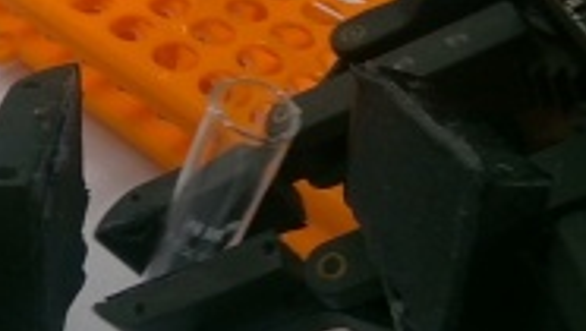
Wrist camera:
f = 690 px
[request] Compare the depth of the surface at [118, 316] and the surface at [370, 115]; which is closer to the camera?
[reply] the surface at [370, 115]
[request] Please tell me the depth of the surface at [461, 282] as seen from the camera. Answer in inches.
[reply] 3.0 in
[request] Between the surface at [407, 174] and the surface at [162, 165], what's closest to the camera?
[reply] the surface at [407, 174]
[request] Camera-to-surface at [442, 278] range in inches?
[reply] 3.1 in
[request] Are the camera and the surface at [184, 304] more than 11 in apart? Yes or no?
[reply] no
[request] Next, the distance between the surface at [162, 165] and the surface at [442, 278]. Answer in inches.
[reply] 8.2 in
